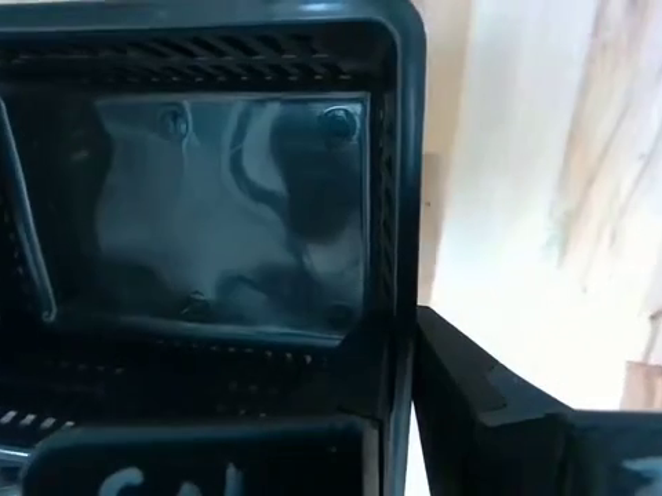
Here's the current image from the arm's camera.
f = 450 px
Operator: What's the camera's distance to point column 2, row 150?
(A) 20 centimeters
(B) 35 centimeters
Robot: A
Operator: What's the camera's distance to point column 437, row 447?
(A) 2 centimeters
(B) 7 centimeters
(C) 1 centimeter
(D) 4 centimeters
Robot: B
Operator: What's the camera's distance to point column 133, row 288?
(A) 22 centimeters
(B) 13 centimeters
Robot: A
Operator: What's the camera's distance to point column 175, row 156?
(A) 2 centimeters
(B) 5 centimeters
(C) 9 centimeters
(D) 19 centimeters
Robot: D
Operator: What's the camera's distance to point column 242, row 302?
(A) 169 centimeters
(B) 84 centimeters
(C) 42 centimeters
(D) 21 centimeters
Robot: D
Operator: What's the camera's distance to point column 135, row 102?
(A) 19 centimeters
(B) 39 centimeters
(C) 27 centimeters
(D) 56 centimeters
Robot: A
